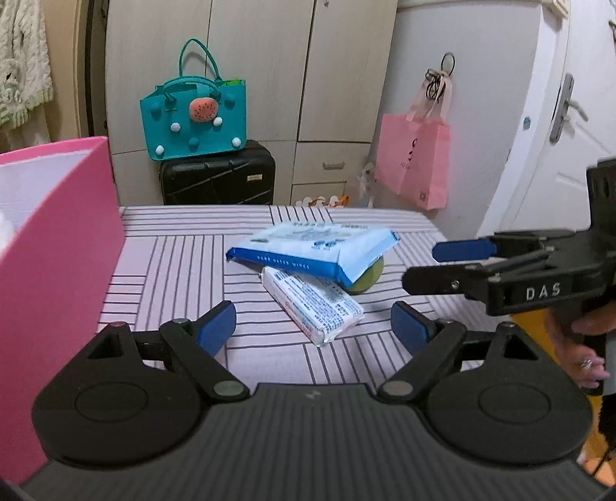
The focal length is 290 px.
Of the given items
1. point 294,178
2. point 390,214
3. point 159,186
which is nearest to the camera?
point 390,214

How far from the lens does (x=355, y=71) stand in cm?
97.8

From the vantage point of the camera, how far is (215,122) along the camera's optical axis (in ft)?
2.386

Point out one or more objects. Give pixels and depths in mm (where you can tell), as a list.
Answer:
- black suitcase [218,173]: 791 mm
- blue-and-white wipes pack [314,248]: 206 mm
- teal felt bag [193,119]: 677 mm
- smaller white tissue pack [314,305]: 204 mm
- striped table [185,261]: 249 mm
- pink open box [58,238]

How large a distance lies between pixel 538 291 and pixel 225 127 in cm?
81.8

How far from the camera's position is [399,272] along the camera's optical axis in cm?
28.4

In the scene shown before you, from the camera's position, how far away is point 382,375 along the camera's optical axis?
0.604 ft

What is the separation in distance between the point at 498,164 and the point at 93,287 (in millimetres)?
832

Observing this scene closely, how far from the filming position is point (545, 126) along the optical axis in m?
0.545

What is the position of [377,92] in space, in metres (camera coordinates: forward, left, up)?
(1.061, -0.274, 0.601)

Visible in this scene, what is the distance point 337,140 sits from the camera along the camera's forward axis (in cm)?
113.8

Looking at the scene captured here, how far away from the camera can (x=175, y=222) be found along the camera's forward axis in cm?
29.6

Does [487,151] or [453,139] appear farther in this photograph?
[453,139]

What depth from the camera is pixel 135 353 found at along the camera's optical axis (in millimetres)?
67

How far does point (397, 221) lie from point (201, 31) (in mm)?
856

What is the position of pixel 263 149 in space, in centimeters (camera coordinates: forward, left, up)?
(88.9, 15.1, 28.3)

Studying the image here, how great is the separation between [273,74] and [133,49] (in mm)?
503
